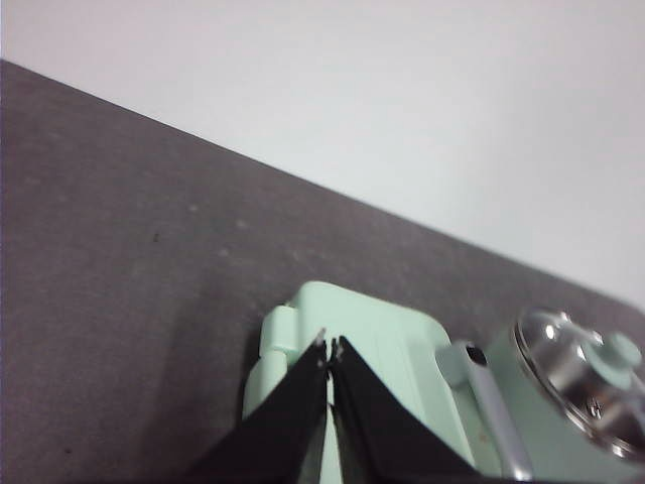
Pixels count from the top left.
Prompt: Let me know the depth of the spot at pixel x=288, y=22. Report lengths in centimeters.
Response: 64.1

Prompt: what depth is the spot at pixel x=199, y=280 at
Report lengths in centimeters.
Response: 48.6

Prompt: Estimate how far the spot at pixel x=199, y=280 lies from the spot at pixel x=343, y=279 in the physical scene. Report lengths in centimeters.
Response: 19.8

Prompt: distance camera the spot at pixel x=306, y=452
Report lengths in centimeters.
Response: 8.4

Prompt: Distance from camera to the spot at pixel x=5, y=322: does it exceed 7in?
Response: Yep.

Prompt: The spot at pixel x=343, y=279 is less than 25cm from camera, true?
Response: Nope.

